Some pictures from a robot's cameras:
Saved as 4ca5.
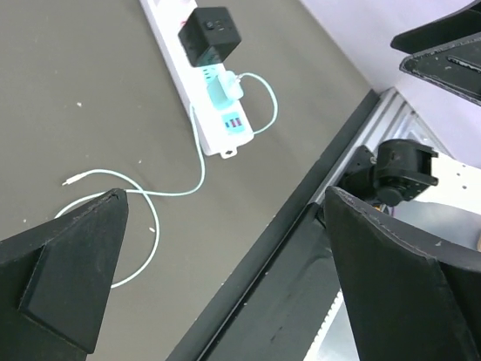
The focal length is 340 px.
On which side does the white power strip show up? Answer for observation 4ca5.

Left

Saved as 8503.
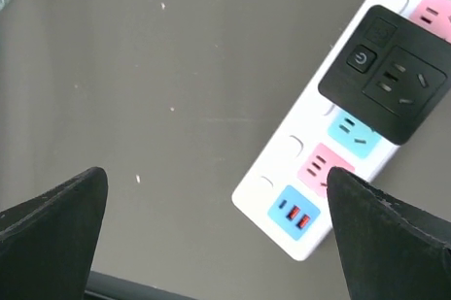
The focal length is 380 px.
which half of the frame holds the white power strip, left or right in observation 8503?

Right

